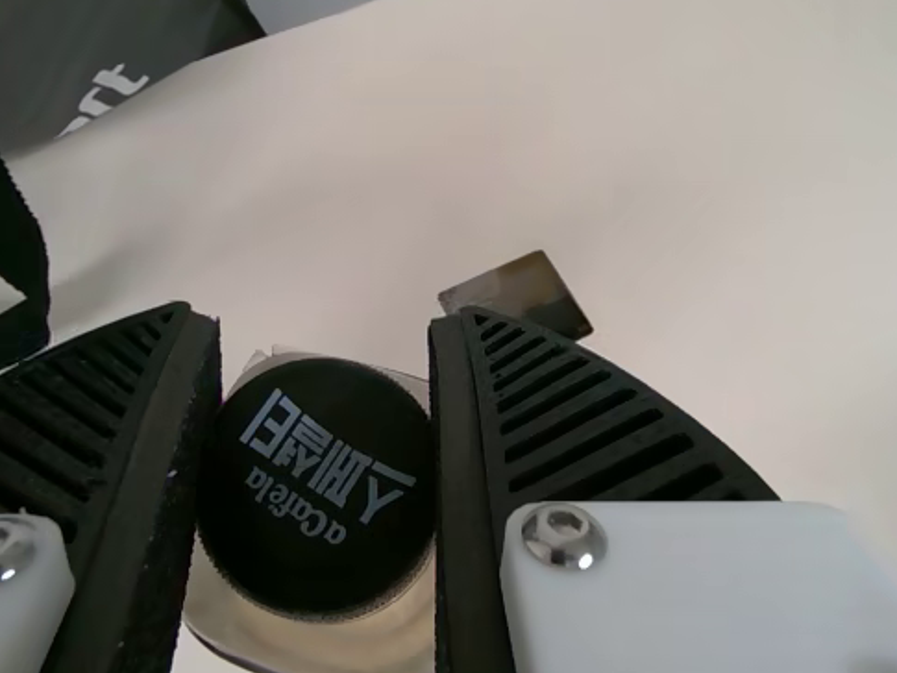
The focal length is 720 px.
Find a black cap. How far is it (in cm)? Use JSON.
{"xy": [319, 464], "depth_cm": 10.7}
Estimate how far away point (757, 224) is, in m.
0.380
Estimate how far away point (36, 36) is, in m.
0.287
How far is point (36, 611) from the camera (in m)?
0.063
